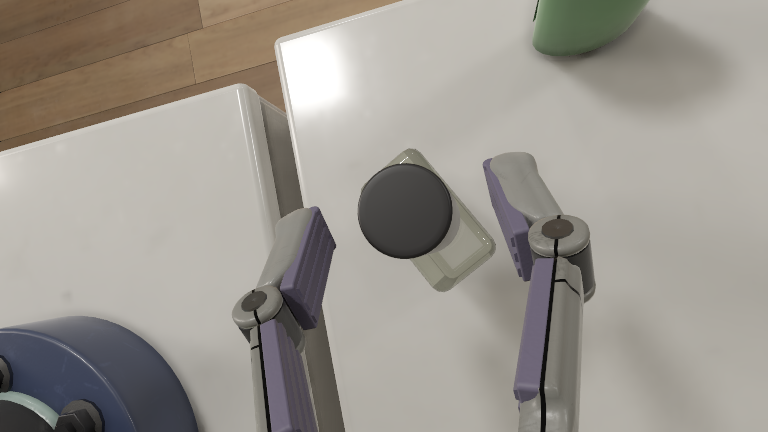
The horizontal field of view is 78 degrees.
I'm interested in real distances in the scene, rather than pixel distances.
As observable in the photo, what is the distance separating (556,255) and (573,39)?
6.68 inches

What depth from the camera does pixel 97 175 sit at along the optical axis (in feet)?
0.988

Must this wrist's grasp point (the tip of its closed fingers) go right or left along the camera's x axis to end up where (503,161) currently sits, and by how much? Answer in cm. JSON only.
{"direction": "right", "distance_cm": 2.5}

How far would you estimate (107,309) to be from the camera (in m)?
0.295

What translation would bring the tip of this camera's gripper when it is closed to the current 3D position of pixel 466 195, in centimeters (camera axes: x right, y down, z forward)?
(3.8, -1.5, 12.5)

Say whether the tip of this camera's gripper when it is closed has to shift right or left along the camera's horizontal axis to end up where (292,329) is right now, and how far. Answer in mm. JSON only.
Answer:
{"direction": "left", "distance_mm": 27}

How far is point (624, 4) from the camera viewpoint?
19.7 cm

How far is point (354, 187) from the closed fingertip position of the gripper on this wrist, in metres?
0.141

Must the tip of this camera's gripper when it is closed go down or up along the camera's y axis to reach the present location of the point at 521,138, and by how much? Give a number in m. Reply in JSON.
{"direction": "up", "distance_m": 0.045}

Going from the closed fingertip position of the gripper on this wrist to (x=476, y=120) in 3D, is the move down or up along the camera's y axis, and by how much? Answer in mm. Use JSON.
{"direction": "up", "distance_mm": 55}

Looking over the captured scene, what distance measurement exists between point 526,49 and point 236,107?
167mm

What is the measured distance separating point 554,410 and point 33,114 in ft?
5.442

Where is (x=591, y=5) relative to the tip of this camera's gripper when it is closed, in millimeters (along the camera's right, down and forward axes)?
(77, -88, 63)

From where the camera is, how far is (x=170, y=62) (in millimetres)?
1268

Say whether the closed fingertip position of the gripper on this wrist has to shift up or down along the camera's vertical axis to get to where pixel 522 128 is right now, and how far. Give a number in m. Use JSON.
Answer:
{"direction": "up", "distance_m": 0.050}

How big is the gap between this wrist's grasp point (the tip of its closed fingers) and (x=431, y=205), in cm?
1.0

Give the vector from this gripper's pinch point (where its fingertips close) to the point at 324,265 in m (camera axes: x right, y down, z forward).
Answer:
(-0.023, 0.010, 0.004)

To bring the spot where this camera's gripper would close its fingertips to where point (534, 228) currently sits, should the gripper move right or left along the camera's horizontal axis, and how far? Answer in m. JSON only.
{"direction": "right", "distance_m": 0.025}

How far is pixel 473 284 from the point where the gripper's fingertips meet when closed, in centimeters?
13.3

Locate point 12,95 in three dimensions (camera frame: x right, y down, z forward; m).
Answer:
(-1.058, -0.343, 1.365)
